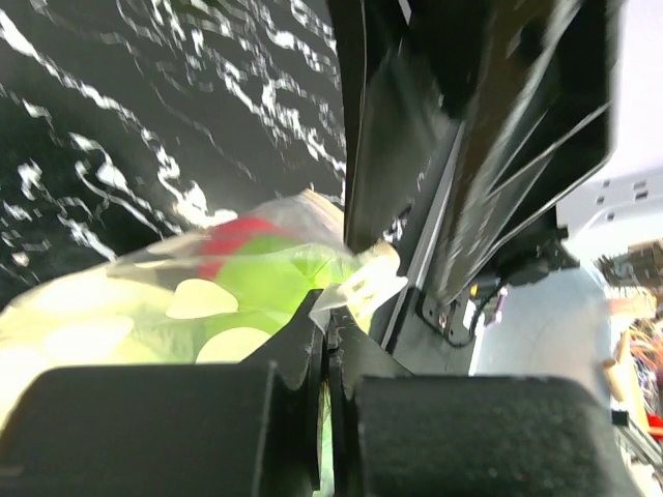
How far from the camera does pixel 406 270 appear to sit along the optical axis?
1.528ft

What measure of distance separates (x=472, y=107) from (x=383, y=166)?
2.03 inches

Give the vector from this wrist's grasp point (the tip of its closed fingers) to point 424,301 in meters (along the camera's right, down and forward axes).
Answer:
(0.104, 0.036, 0.302)

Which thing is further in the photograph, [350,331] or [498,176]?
[498,176]

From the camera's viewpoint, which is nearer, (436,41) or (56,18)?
(436,41)

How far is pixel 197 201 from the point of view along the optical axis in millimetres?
324

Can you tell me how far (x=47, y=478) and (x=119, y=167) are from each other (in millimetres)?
309

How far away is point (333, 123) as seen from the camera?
0.443 meters

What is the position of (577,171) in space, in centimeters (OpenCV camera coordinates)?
(8.5, -2.8, 14.0)

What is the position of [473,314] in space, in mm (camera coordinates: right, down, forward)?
(180, 79, 514)

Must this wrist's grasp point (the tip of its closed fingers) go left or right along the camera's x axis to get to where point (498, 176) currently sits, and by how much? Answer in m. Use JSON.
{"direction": "right", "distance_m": 0.053}

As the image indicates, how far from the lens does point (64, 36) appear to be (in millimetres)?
291

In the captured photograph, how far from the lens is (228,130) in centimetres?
35.8

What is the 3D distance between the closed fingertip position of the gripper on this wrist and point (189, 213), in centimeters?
20.8

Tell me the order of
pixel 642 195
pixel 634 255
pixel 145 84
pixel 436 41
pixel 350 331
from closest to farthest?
pixel 350 331, pixel 436 41, pixel 145 84, pixel 642 195, pixel 634 255

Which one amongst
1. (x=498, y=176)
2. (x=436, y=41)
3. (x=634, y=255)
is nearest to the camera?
(x=498, y=176)

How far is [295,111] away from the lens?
41.2cm

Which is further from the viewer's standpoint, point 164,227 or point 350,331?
point 164,227

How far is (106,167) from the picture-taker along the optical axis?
28.8cm

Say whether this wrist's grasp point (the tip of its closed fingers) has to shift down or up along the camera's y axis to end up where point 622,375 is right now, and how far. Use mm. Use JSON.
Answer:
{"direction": "down", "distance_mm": 202}

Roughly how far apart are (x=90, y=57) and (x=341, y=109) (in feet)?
0.813

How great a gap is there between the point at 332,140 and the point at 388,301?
18.5 cm

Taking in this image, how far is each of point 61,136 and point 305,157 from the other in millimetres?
206

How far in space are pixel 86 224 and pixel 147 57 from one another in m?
0.152

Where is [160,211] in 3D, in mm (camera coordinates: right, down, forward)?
(-131, -31, 304)

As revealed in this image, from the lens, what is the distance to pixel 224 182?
1.126 feet

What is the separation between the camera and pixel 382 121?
0.151 meters
